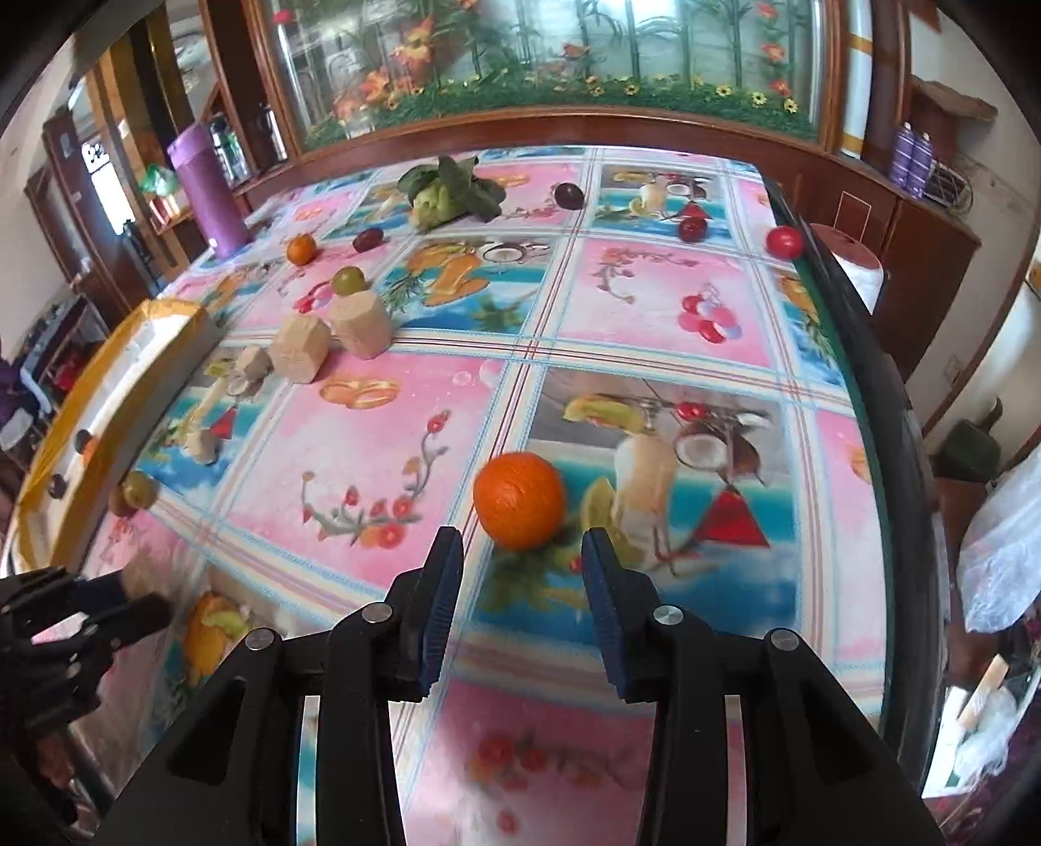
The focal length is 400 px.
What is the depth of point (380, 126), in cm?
97.6
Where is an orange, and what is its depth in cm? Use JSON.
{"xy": [518, 492], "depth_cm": 12.9}
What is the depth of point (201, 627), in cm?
13.1
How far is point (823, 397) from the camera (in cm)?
16.8
